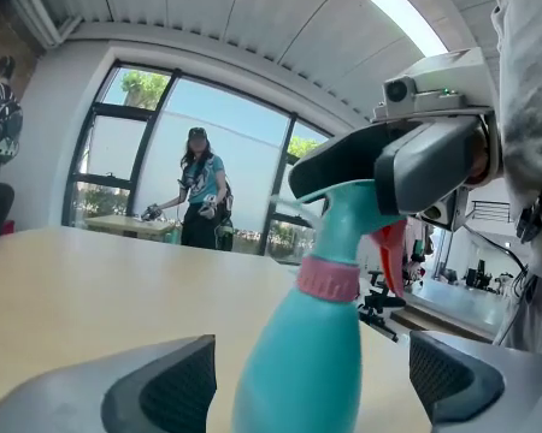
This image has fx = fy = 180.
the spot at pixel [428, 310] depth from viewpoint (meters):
2.14
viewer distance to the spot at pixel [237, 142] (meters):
2.43
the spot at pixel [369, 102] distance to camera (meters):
2.19
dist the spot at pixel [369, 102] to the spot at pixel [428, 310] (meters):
3.59
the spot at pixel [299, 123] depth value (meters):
2.66
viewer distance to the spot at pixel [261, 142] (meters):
2.52
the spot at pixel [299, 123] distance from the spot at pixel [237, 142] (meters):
0.96
